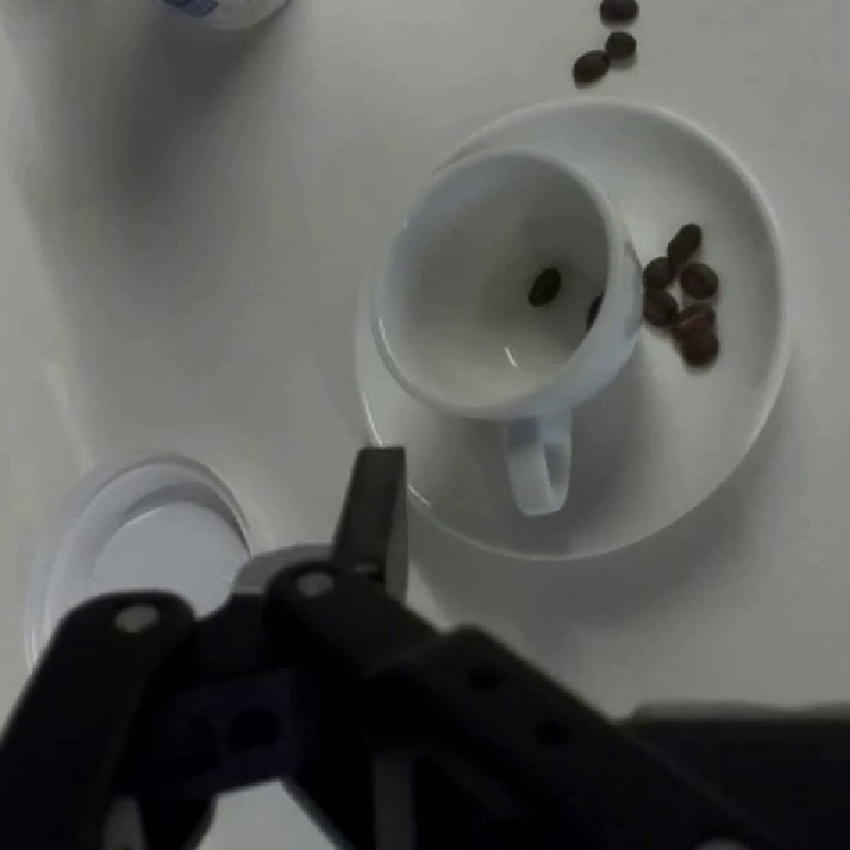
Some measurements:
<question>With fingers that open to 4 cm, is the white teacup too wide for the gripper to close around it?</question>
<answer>yes</answer>
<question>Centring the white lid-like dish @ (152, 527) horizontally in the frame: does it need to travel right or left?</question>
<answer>right</answer>
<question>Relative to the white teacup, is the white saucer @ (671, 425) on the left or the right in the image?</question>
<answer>right</answer>
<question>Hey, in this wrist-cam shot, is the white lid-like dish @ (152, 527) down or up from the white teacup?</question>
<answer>down</answer>
